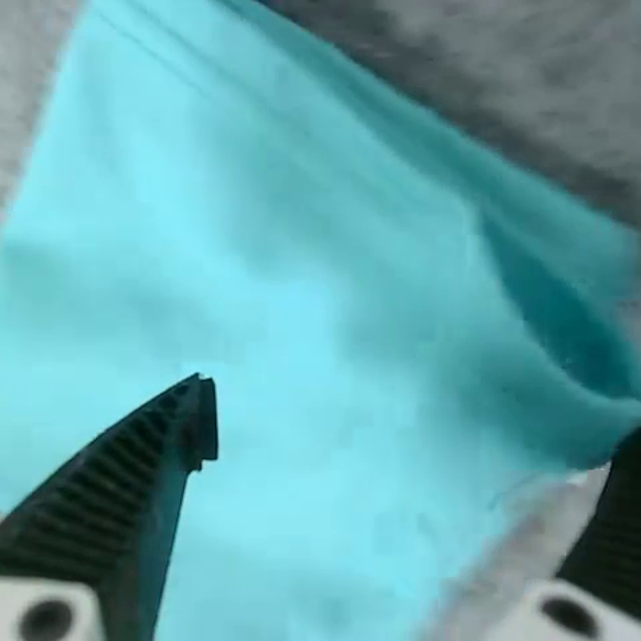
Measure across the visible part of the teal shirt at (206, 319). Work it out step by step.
Physical size ~ 18.0 cm
Endpoints: (12, 201), (522, 513)
Size in the image = sqrt((522 - 12)**2 + (513 - 201)**2) = 598 px
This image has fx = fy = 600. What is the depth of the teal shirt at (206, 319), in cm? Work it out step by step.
Distance from the camera = focal length * physical size / size in the image = 600 * 18.0 / 598 = 18.1 cm
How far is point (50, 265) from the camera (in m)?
0.20
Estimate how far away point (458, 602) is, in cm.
17.4
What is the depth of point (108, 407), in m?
0.21
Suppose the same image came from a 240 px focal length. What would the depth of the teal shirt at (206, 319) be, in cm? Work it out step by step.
Distance from the camera = focal length * physical size / size in the image = 240 * 18.0 / 598 = 7.2 cm
